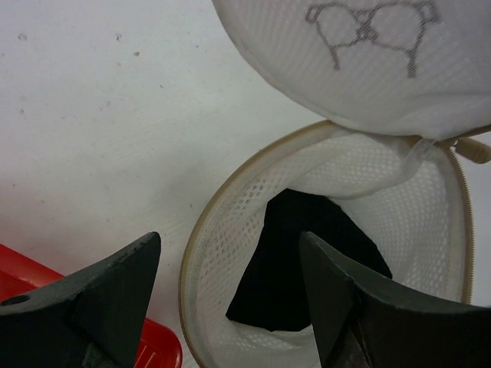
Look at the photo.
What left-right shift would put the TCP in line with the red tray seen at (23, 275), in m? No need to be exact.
Left: 0.13 meters.
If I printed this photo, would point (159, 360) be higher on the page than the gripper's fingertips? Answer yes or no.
No.
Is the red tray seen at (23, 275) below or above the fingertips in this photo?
Below.
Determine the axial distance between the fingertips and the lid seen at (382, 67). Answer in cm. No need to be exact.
5 centimeters.
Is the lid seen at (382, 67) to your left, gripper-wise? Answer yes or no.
No.
